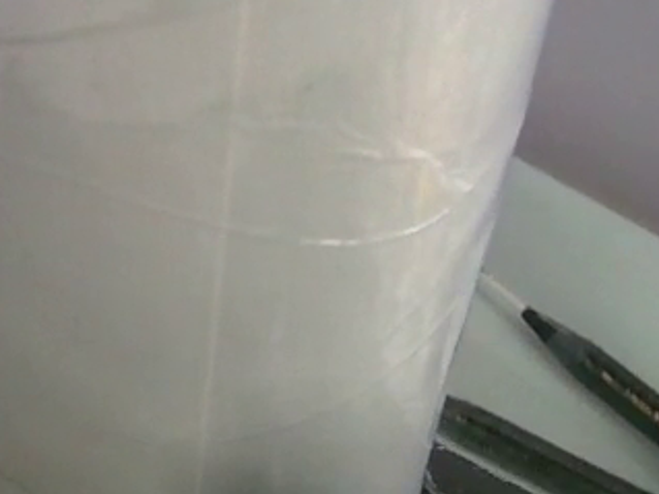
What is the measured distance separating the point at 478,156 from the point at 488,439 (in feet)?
1.64

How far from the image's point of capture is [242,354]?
0.222 ft

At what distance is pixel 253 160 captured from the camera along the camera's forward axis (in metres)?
0.06

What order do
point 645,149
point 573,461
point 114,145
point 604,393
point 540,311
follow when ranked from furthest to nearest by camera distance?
point 645,149, point 540,311, point 604,393, point 573,461, point 114,145

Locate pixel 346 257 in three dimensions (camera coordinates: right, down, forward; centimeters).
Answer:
(0.1, 0.1, 6.8)

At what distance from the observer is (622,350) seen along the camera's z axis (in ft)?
2.14

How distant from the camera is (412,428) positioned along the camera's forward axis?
8.5cm

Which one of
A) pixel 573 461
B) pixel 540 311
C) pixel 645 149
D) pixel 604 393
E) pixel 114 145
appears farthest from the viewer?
pixel 645 149

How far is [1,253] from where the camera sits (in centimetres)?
6.3

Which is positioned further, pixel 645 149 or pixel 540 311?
pixel 645 149

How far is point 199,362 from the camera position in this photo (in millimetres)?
67

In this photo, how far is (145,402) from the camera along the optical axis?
67 mm

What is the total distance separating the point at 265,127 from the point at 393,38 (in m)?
0.01

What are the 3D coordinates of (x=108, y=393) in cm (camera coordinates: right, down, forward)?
(-1.7, 1.1, 6.6)

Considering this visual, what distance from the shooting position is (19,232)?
0.06 m

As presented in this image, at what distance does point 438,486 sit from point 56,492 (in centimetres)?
4.3

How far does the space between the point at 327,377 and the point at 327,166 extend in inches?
0.72

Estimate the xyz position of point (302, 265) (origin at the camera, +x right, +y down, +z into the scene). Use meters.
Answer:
(-0.002, 0.001, 0.067)

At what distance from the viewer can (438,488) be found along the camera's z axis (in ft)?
0.32

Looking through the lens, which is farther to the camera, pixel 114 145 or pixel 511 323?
pixel 511 323

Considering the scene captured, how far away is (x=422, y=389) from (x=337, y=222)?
24mm

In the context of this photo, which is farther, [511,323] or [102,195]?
[511,323]

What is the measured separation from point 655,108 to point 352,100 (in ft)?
2.64
